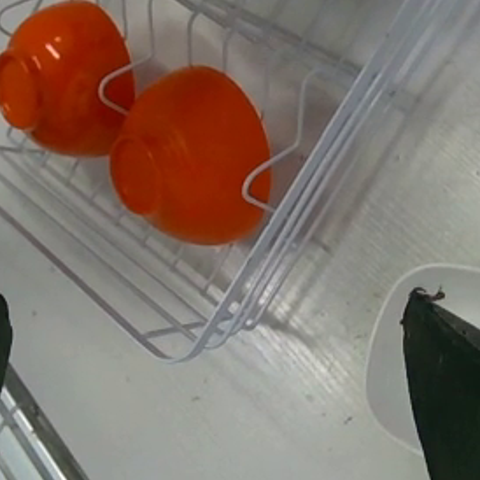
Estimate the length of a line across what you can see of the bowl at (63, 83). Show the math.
Real span ≈ 9.3 cm
Opposite edges: (32, 136), (109, 20)
Span in the image = sqrt((109 - 32)^2 + (136 - 20)^2) = 139 px
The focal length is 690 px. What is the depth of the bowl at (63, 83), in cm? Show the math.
Distance from the camera = focal length * real span / span in the image = 690 * 9.3 / 139 = 46.2 cm
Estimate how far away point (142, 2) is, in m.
0.54
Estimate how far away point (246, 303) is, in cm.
44.0
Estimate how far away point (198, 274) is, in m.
0.49
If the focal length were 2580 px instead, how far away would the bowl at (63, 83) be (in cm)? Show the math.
Distance from the camera = focal length * real span / span in the image = 2580 * 9.3 / 139 = 172.6 cm
